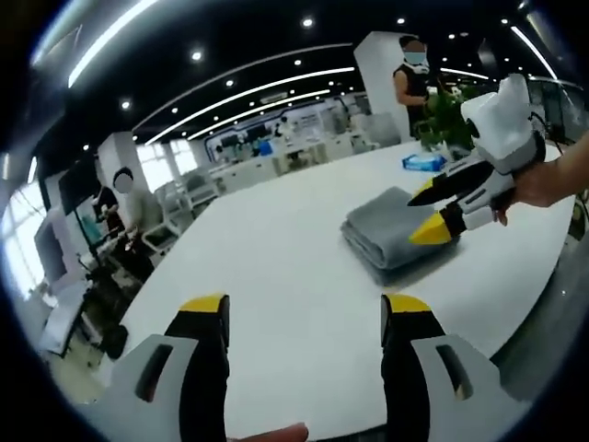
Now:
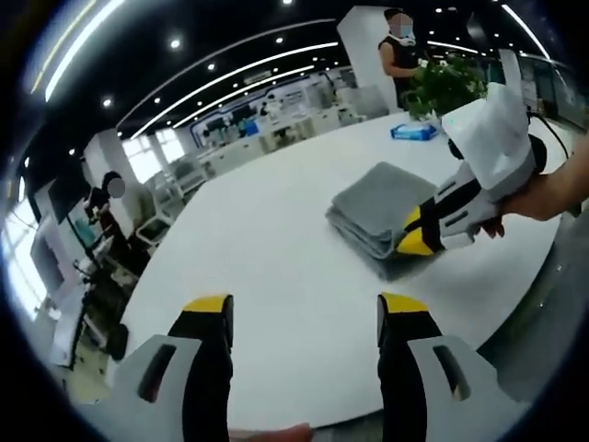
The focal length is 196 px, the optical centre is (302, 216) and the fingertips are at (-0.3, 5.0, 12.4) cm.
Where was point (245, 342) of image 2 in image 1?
[244, 349]
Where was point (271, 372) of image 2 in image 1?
[271, 379]
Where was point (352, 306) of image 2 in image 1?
[358, 319]
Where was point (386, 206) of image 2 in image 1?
[395, 223]
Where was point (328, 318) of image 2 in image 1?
[333, 330]
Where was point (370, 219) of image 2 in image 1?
[379, 233]
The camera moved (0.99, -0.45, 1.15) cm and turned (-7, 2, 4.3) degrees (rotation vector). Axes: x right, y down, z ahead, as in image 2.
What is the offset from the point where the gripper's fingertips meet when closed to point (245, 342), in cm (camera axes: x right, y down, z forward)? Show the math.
Match in image 1: (244, 349)
Lens distortion: too large to triangulate
Estimated depth ≈ 20.9 cm
Right of the camera ≈ -7.5 cm
Down from the camera ≈ 16.4 cm
From the fingertips = (right, down, depth) − fingertips = (-7.5, 16.4, 20.9) − (-0.3, 5.0, 12.4) = (-7.2, 11.4, 8.5) cm
Would closing now pinch that exact spot? no
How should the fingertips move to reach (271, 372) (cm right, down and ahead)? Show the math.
Match in image 1: (271, 379)
Lens distortion: too large to triangulate
Estimated depth ≈ 16.5 cm
Right of the camera ≈ -3.5 cm
Down from the camera ≈ 17.5 cm
From the fingertips = (right, down, depth) − fingertips = (-3.5, 17.5, 16.5) − (-0.3, 5.0, 12.4) = (-3.2, 12.5, 4.1) cm
Would closing now pinch that exact spot? no
